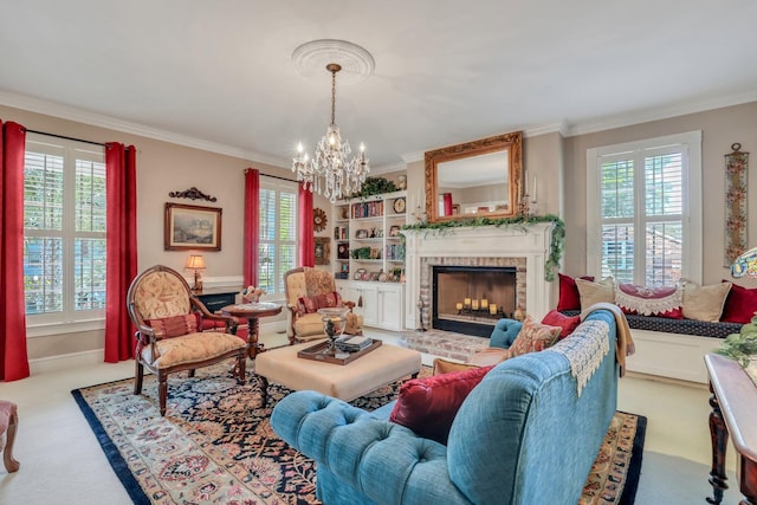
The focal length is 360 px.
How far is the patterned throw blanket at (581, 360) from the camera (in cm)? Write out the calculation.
Edge pixels: (601, 320), (578, 395)
Actual span ≈ 32.2 cm
Span in pixels = sqrt((601 - 578)^2 + (395 - 320)^2) = 78 px
Distance = focal length * actual span / span in pixels = 360 * 32.2 / 78 = 148.6 cm
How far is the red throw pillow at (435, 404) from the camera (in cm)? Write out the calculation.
Edge pixels: (490, 366), (441, 443)
Actual span ≈ 32.7 cm
Span in pixels = sqrt((490 - 441)^2 + (443 - 366)^2) = 91 px
Distance = focal length * actual span / span in pixels = 360 * 32.7 / 91 = 129.4 cm
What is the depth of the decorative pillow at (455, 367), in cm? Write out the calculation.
Edge pixels: (432, 372), (477, 365)
Actual span ≈ 22.1 cm
Span in pixels = sqrt((477 - 432)^2 + (372 - 365)^2) = 46 px
Distance = focal length * actual span / span in pixels = 360 * 22.1 / 46 = 173.0 cm
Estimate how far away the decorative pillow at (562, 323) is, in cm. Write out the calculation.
Edge pixels: (549, 311), (572, 331)
Actual span ≈ 19.3 cm
Span in pixels = sqrt((572 - 549)^2 + (331 - 311)^2) = 30 px
Distance = focal length * actual span / span in pixels = 360 * 19.3 / 30 = 231.6 cm
